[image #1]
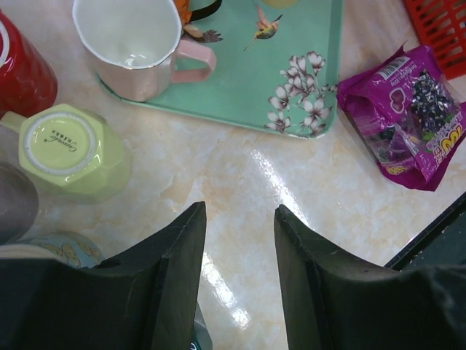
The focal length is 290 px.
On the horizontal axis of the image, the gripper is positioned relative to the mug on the right.
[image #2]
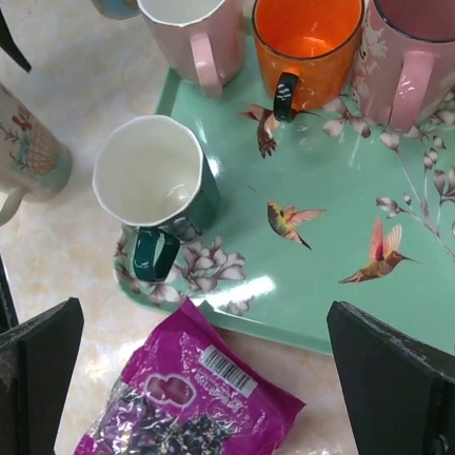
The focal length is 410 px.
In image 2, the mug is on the left.
